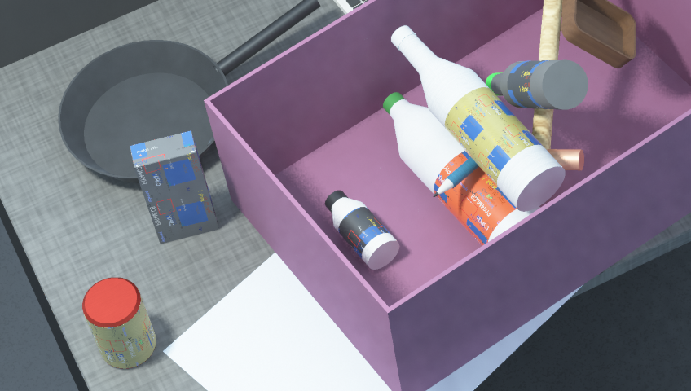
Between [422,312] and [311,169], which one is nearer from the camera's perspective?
[422,312]

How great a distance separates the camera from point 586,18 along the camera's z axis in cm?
251.9

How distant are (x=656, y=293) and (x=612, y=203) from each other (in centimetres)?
117.4

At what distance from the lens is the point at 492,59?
106.28 inches

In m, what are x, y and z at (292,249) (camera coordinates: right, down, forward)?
(-0.067, 0.069, 2.462)

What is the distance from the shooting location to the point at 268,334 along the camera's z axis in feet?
8.158

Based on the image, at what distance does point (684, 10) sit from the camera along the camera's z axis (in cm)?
253.3

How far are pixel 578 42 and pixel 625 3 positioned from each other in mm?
220

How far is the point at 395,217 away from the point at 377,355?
251 millimetres

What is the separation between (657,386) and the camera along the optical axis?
3.405 metres

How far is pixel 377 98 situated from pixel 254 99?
229 mm

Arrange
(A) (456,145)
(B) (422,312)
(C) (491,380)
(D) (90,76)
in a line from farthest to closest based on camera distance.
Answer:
(C) (491,380) > (D) (90,76) > (A) (456,145) > (B) (422,312)

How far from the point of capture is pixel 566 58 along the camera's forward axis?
268.7cm

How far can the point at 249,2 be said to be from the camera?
2.814 meters

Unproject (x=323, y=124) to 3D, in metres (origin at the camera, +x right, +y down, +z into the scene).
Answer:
(-0.029, -0.096, 2.615)

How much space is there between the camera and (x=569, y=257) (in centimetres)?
240.4

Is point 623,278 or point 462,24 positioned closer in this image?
point 462,24
